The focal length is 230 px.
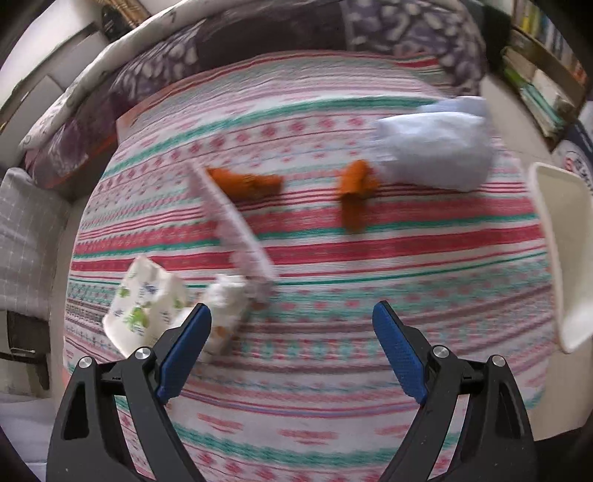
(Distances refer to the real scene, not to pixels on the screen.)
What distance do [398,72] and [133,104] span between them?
1.711 ft

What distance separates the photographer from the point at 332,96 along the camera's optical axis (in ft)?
0.67

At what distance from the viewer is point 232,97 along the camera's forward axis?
0.24m

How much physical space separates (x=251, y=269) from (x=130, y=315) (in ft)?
0.35

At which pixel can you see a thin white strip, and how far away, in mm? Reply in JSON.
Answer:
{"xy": [232, 226], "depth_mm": 165}

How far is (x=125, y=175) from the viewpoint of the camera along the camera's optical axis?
0.24 metres

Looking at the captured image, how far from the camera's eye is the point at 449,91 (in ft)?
0.69

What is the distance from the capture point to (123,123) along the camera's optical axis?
13.87 inches

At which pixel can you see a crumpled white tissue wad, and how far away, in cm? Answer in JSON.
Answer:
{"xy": [226, 300], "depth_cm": 14.2}

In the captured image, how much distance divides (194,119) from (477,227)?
0.33 m

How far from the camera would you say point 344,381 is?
0.13 metres

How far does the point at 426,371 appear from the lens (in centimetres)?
6.2

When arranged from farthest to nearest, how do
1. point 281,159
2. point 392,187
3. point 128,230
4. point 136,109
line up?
point 136,109, point 128,230, point 281,159, point 392,187

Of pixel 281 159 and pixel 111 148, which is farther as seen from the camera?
pixel 111 148

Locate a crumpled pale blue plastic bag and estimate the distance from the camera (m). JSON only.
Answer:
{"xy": [434, 148], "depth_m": 0.118}

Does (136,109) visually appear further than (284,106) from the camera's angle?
Yes

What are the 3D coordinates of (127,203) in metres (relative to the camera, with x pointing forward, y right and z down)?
(0.229, -0.206, -0.052)

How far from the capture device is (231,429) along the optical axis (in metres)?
0.13

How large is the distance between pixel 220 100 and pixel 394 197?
0.24 metres

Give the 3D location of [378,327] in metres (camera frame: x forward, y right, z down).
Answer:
(0.106, 0.044, 0.042)
